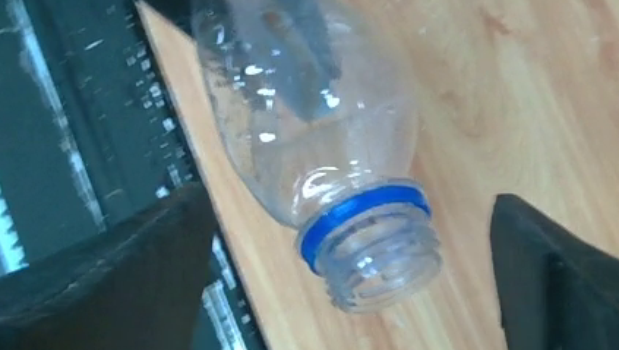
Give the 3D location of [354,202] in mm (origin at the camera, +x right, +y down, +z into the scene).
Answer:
(10, 6, 133)

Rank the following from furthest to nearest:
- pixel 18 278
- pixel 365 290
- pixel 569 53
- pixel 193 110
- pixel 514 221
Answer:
1. pixel 193 110
2. pixel 569 53
3. pixel 365 290
4. pixel 514 221
5. pixel 18 278

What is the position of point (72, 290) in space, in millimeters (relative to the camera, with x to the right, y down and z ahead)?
(-32, 15, 90)

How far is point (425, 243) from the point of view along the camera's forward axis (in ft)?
0.445

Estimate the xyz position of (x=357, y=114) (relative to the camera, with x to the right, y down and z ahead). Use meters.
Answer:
(0.011, -0.013, 0.136)

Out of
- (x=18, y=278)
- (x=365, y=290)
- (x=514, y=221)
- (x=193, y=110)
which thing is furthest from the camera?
(x=193, y=110)

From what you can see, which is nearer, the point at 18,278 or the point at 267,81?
the point at 18,278

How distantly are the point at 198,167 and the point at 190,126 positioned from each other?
26 mm

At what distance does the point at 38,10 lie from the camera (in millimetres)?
411

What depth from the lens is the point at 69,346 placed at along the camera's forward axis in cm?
8.5

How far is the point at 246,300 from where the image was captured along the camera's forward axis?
400 mm

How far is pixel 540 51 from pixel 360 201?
28.4cm

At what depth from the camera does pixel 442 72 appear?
0.379m

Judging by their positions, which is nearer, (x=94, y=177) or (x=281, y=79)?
(x=281, y=79)

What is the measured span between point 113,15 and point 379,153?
0.319 metres

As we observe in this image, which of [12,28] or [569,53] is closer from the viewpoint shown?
[569,53]

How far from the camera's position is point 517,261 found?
4.45 inches

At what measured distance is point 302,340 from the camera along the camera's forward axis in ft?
1.290

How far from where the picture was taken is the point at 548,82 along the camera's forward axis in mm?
370

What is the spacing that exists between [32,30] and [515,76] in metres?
0.306

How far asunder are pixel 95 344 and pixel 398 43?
0.321 meters

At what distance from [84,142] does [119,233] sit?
1.026 ft

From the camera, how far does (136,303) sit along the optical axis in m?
0.106
